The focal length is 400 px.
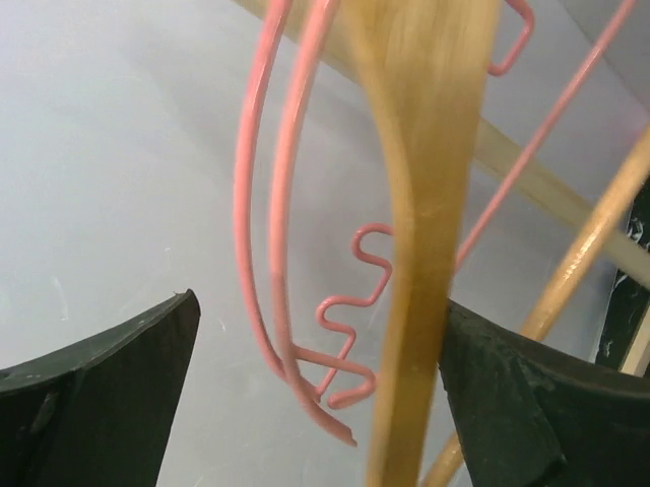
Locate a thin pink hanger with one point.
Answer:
(278,254)

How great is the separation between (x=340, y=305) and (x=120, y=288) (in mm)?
158

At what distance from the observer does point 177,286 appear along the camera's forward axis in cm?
25.3

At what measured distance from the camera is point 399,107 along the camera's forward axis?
0.108 metres

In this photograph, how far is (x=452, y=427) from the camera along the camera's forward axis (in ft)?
1.325

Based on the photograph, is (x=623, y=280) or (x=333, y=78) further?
(x=623, y=280)

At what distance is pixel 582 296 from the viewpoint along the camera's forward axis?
484mm

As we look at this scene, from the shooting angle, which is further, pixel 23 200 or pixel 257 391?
pixel 257 391

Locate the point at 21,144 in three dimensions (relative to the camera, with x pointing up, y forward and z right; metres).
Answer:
(0.053, 0.206, -0.155)

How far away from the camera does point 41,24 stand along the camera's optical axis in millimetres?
202

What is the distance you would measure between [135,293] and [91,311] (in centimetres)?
2.6

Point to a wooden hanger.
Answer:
(427,203)

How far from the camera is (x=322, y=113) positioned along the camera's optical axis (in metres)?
0.282

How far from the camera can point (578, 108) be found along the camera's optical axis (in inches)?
17.07

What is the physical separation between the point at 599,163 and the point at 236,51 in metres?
0.447

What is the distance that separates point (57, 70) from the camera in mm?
208

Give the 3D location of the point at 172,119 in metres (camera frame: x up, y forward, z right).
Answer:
(0.076, 0.237, -0.087)

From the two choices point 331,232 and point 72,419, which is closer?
point 72,419

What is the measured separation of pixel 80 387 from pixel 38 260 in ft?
0.576
